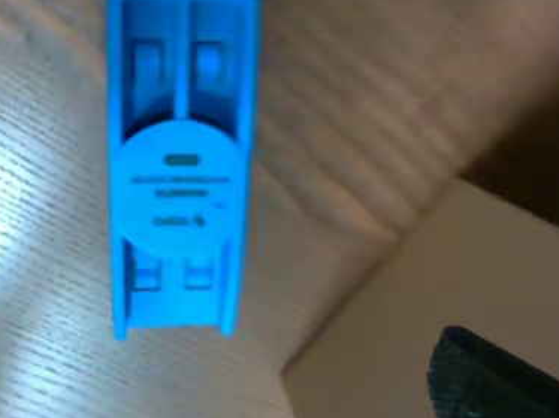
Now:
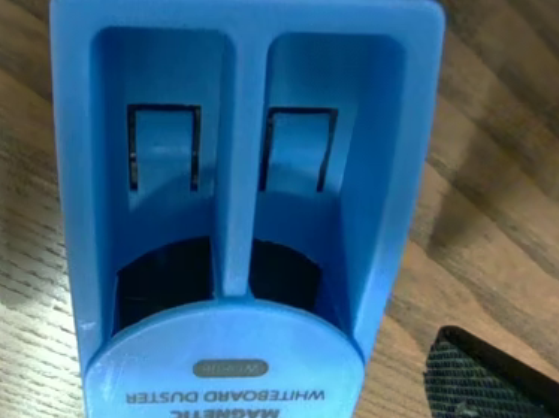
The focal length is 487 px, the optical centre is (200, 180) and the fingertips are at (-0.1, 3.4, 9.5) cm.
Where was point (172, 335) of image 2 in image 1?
[153, 137]
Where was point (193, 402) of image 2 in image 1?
[165, 183]
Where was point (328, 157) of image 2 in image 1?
[222, 68]
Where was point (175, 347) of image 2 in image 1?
[154, 145]
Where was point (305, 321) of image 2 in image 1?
[214, 131]
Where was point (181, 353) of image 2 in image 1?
[158, 149]
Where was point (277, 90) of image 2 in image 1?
[196, 32]
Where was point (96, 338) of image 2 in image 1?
[117, 146]
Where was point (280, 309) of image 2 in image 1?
[203, 124]
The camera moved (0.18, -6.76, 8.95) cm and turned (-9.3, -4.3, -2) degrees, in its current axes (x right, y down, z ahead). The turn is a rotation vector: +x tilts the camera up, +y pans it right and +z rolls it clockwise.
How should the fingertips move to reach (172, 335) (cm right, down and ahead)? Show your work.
In image 1: (153, 137)
Lens distortion: small
Corrected for the turn = (153, 137) rotated by (9.3, 4.3, 2) degrees = (192, 55)
Disparity in y = 55 − 335 = -280 px
Pixels from centre = 55 − 180 = -125 px
Depth = (focal length × move down − pixels from centre × move ahead) / disparity = (487 × (-6.76) − (-125) × 8.95) / (-280) = (-3292.12 − (-1118.75)) / (-280) = -2173.37 / (-280) = 7.8 cm
Right of the camera = (x − centre x) × depth / focal length = (172 − 200) × 7.8 / 487 = -0.4 cm
Down from the camera = (y − centre y) × depth / focal length = (335 − 180) × 7.8 / 487 = 2.5 cm
Offset = (right, down, depth) − fingertips = (-0.4, 2.5, 7.8) − (-0.1, 3.4, 9.5) = (-0.3, -0.9, -1.7) cm
Would the fingertips close on that exact spot? maybe
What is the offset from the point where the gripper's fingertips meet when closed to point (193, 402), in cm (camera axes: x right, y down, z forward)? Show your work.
In image 1: (165, 183)
Lens distortion: small
Corrected for the turn = (165, 183) rotated by (9.3, 4.3, 2) degrees = (203, 103)
Disparity in y = 103 − 402 = -299 px
Pixels from centre = 103 − 180 = -77 px
Depth = (focal length × move down − pixels from centre × move ahead) / disparity = (487 × (-6.76) − (-77) × 8.95) / (-299) = (-3292.12 − (-689.15)) / (-299) = -2602.97 / (-299) = 8.7 cm
Right of the camera = (x − centre x) × depth / focal length = (193 − 200) × 8.7 / 487 = -0.1 cm
Down from the camera = (y − centre y) × depth / focal length = (402 − 180) × 8.7 / 487 = 4.0 cm
Offset = (right, down, depth) − fingertips = (-0.1, 4.0, 8.7) − (-0.1, 3.4, 9.5) = (0.0, 0.6, -0.8) cm
Would the fingertips close on that exact spot? yes
